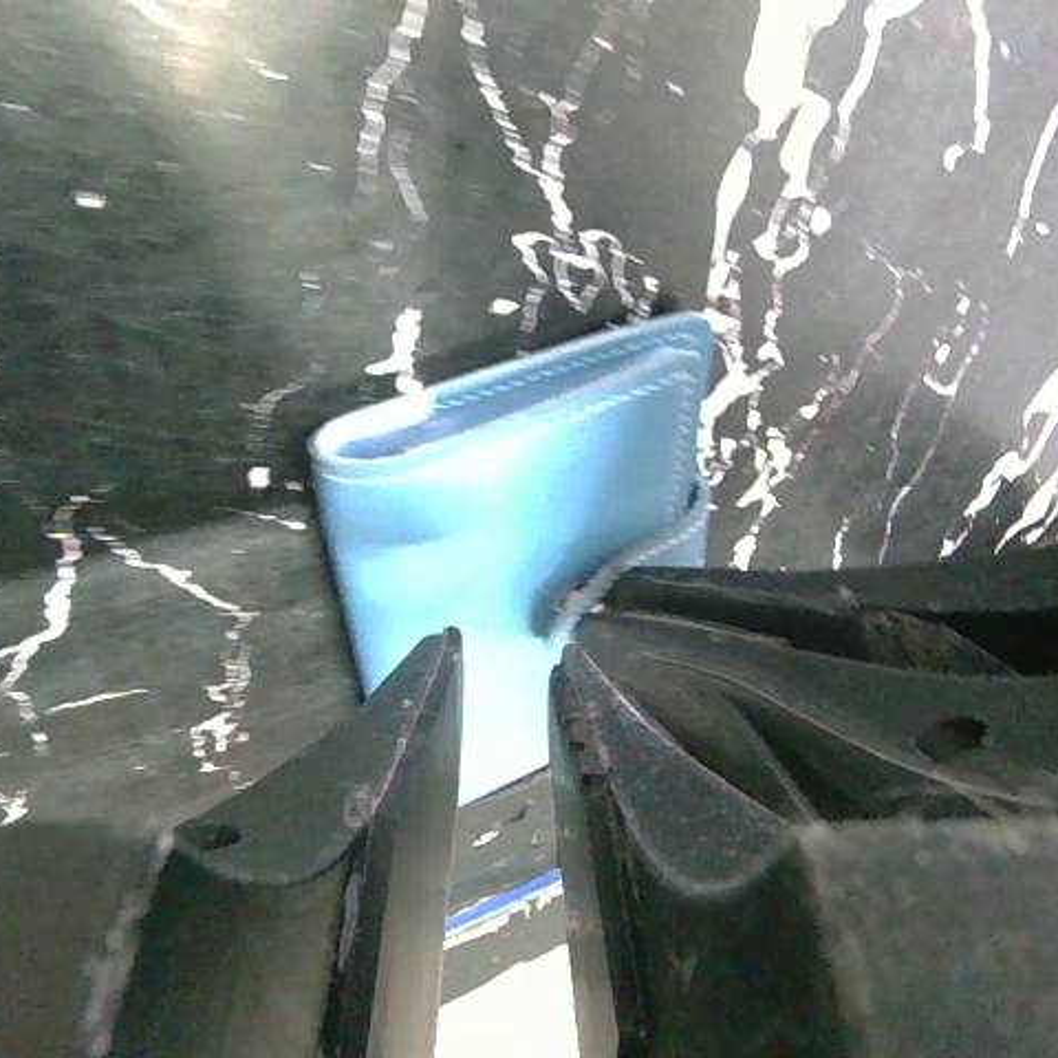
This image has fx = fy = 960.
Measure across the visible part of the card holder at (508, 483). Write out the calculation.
Actual span ~ 8.0 cm
Opposite edges: (347, 625), (706, 512)
Apparent span = sqrt((706 - 347)**2 + (625 - 512)**2) = 376 px
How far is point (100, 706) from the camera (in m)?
0.173
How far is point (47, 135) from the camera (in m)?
0.113
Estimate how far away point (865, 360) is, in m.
0.227
